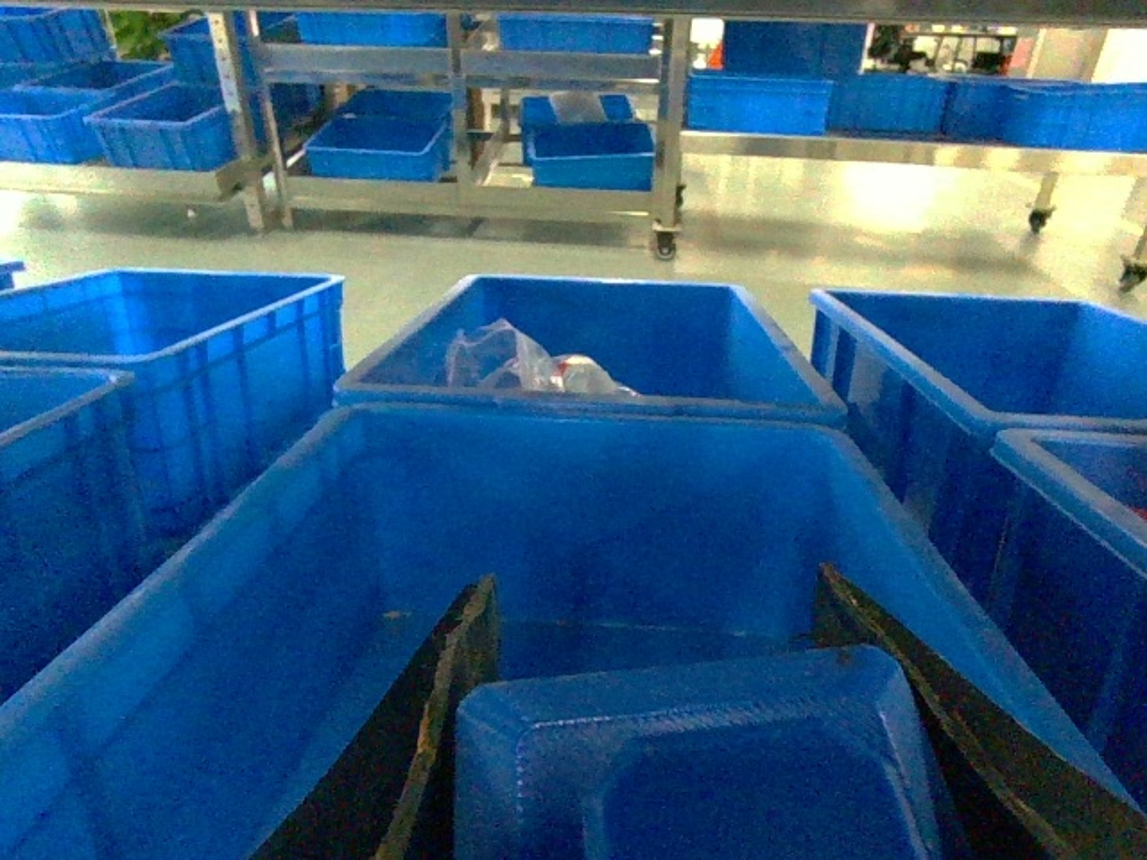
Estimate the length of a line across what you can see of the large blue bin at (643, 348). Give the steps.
Physical span ≈ 34.6 cm
Opposite edges: (393, 337), (800, 356)
Span in the image = √((800 − 393)² + (356 − 337)²) = 407 px
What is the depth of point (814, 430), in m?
0.45
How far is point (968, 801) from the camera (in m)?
0.06
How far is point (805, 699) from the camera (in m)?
0.07
